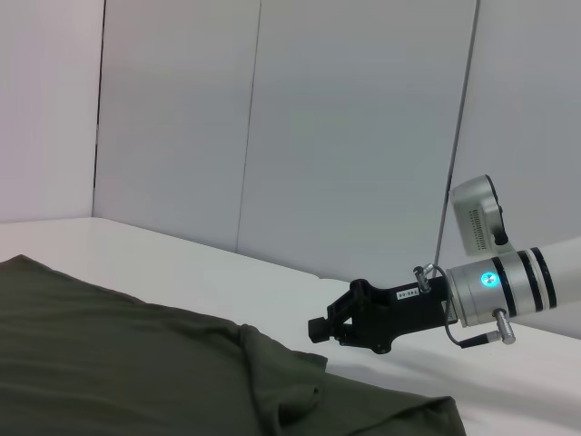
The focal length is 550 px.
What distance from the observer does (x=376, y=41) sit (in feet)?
2.877

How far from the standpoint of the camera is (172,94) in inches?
42.79

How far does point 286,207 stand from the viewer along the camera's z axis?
98.2 cm

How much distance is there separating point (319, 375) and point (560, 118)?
0.503 meters

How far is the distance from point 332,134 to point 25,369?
598 millimetres

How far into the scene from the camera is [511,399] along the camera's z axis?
0.551 meters

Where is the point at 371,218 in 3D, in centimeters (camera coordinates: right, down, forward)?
(14.2, -0.5, 90.3)

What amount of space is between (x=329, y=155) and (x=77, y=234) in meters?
0.494

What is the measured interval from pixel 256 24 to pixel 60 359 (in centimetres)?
68.3

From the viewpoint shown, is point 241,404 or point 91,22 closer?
point 241,404

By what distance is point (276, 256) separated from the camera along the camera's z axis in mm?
1001

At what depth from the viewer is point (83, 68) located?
1130 mm

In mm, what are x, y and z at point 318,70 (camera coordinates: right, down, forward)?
(56, -254, 929)

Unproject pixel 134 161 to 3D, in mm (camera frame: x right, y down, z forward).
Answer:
(-310, -125, 1149)

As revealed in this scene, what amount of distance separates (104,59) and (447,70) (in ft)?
2.319

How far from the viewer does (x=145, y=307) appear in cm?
67.8

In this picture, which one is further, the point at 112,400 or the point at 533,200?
the point at 533,200

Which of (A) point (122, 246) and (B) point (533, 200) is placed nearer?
(B) point (533, 200)

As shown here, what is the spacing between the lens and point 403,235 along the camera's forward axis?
0.879 meters

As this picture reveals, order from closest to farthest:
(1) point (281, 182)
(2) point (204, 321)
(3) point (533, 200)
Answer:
(2) point (204, 321) < (3) point (533, 200) < (1) point (281, 182)

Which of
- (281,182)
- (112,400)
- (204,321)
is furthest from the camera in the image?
(281,182)

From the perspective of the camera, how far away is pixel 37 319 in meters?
0.609

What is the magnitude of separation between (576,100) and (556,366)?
35.3cm
